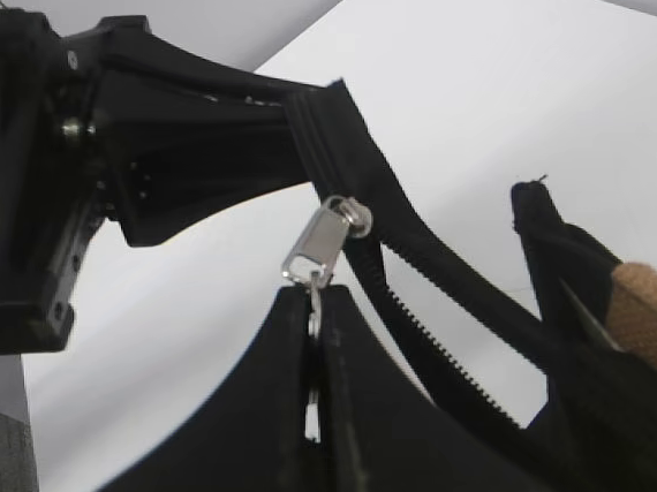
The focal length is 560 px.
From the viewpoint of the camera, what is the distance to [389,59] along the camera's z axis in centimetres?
53.8

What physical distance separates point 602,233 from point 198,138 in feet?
0.832

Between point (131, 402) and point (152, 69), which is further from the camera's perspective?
point (131, 402)

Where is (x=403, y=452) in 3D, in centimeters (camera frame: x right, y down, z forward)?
(0.9, 2.4, 6.7)

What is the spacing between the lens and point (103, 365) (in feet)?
1.637

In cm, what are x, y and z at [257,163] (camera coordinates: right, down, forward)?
(-2.5, -3.0, 20.1)

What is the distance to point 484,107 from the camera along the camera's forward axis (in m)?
0.439

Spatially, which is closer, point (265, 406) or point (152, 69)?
point (265, 406)

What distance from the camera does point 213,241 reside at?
1.709 feet

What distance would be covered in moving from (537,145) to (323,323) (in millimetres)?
337

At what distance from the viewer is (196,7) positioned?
61.5cm

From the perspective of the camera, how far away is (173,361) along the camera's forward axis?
45.9 centimetres

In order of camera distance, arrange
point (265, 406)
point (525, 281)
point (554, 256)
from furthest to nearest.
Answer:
point (525, 281)
point (554, 256)
point (265, 406)

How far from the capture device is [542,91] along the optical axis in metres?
0.419

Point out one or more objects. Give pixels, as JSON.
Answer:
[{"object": "zipper", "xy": [321, 242]}]

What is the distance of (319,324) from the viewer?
0.336ft

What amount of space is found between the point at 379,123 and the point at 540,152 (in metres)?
0.149

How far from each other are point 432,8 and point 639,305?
48.9 centimetres
